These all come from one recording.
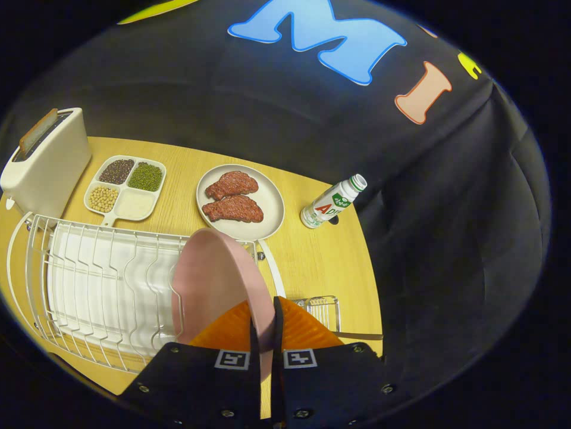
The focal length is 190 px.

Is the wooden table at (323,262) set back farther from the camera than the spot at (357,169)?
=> nope
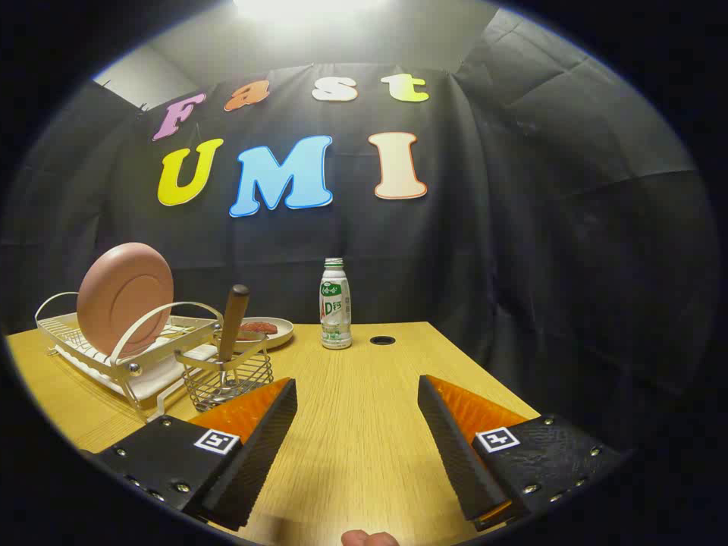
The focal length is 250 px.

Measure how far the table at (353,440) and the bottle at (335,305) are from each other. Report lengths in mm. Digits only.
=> 306
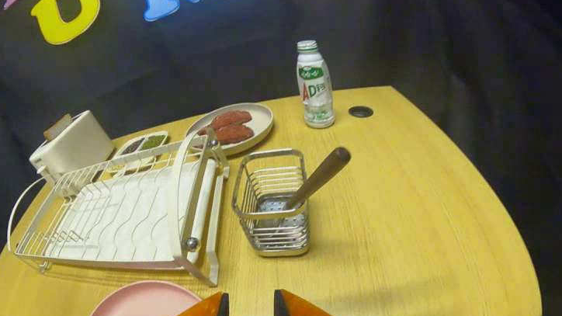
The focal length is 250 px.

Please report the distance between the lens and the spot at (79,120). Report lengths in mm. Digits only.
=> 504
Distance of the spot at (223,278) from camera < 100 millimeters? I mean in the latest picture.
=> nope
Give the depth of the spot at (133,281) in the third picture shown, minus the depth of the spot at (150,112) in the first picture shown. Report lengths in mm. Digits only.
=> -64
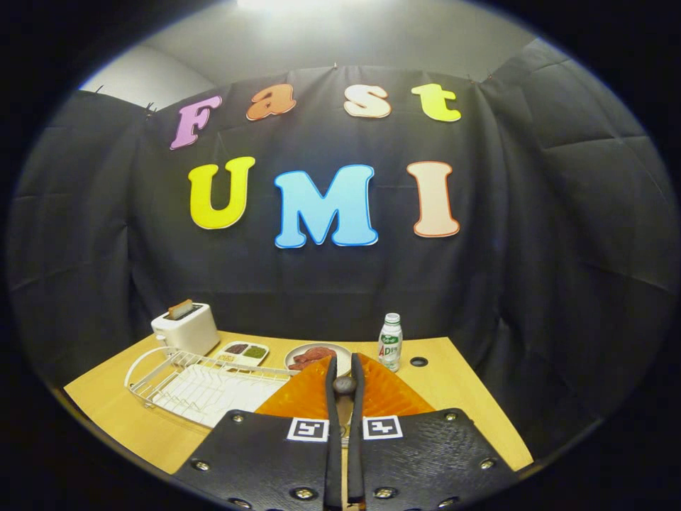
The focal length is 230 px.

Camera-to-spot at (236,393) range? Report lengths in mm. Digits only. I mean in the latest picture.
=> 423
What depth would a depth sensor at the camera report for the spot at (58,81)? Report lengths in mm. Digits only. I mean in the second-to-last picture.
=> 578
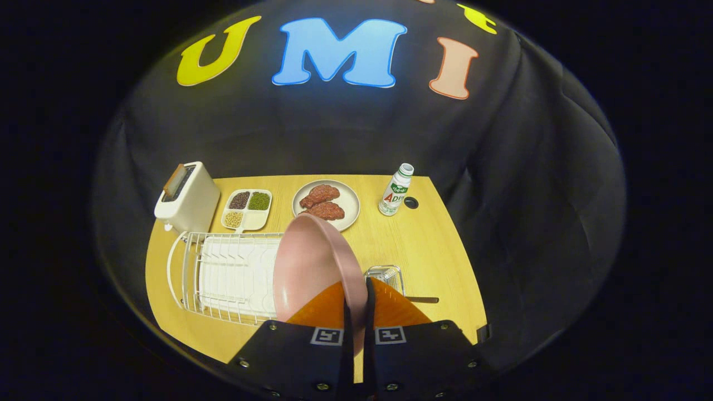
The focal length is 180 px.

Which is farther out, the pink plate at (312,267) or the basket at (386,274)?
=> basket
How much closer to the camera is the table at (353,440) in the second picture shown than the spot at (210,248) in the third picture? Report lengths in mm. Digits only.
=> 108
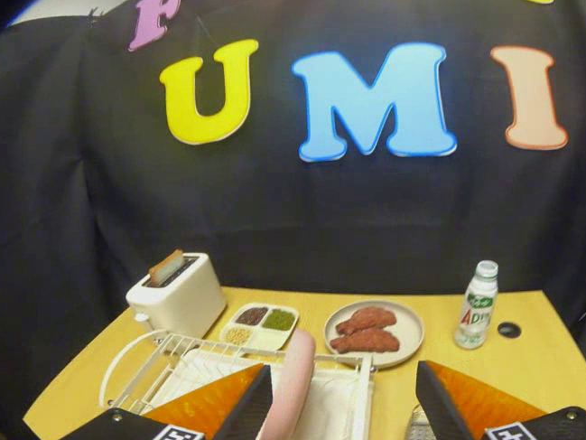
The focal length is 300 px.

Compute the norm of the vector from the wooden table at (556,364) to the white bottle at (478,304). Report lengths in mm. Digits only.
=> 232
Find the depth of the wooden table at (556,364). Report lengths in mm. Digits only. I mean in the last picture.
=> 307
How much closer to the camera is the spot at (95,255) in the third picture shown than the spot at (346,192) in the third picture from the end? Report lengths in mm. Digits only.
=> 451
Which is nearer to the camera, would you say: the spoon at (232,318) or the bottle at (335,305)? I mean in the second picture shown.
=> spoon
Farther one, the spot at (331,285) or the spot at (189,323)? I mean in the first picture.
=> spot at (331,285)
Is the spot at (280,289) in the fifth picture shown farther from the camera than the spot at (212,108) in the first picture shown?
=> nope
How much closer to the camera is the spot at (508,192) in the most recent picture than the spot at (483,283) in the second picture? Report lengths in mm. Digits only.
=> 195
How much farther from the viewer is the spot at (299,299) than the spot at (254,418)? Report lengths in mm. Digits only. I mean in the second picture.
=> 610
